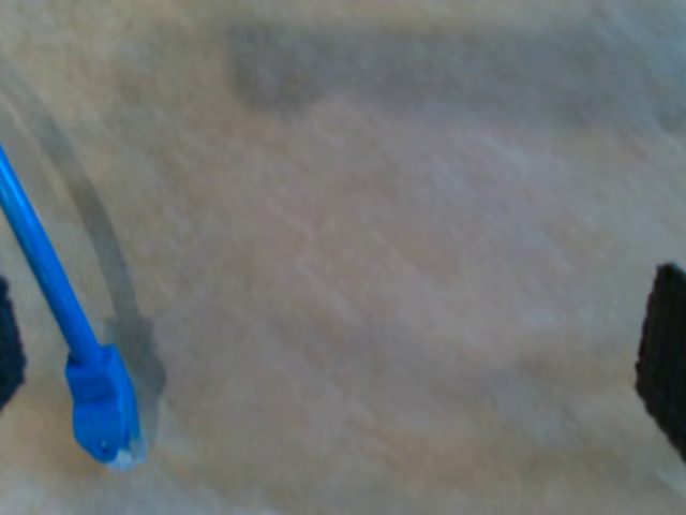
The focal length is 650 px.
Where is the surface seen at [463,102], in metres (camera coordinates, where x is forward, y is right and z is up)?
(0.188, 0.032, 0.044)

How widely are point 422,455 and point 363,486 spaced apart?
2.2 cm

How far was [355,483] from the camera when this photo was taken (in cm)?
21.1

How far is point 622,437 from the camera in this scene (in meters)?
0.210

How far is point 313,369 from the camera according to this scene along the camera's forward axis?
0.204m

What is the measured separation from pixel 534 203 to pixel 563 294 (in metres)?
0.030

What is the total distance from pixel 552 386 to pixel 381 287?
6.3 cm

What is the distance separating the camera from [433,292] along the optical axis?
0.653 ft

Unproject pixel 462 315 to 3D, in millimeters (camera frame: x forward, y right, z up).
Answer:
(201, 34, -19)

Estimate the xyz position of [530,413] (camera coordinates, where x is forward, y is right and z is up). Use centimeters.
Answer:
(20.8, 5.7, -5.0)

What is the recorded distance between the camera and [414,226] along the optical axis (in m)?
0.195

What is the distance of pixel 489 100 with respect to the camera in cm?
18.8

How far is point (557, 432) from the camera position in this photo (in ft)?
0.687

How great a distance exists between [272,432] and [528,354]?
8.4 cm

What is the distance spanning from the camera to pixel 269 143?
189mm

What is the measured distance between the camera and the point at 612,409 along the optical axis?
0.208 meters

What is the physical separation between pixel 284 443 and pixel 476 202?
97 mm

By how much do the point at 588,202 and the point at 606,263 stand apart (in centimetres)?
2.0
